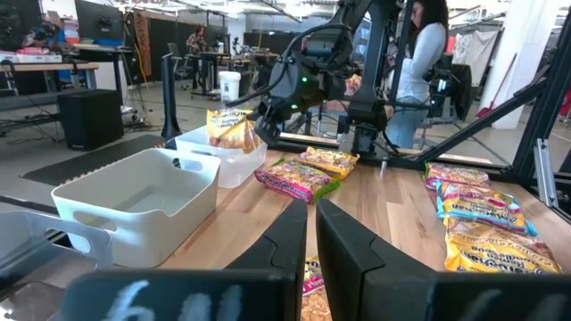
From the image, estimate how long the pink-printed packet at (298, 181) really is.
129 mm.
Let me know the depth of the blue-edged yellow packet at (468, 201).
493 mm.
